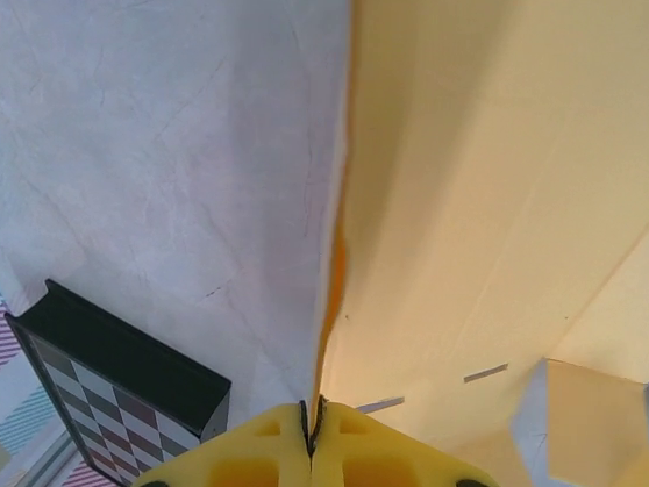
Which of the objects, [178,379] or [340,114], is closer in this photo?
[340,114]

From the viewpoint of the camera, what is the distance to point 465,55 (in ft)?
0.45

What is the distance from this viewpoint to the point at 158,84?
19.1 cm

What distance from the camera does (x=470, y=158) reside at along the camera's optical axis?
15.2 cm

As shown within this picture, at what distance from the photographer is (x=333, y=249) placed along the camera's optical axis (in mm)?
198

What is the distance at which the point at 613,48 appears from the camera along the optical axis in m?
0.12

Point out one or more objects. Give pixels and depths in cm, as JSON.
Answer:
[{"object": "paper box", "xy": [496, 188], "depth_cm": 15.5}]

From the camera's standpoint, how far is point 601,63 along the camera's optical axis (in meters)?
0.12

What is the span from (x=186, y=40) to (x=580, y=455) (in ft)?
0.72

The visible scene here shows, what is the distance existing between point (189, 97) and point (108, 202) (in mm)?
106

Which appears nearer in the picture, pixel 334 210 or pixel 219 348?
pixel 334 210

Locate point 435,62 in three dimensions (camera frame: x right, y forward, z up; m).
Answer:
(0.033, 0.140, 0.055)

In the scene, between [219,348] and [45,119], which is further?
[219,348]

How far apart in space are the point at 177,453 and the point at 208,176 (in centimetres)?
26.9

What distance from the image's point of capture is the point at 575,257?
6.31 inches

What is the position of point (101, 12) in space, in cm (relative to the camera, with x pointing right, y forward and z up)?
(-8.9, 18.0, 9.3)

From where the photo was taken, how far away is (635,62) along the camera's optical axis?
0.12 m

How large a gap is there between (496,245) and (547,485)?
0.535 ft
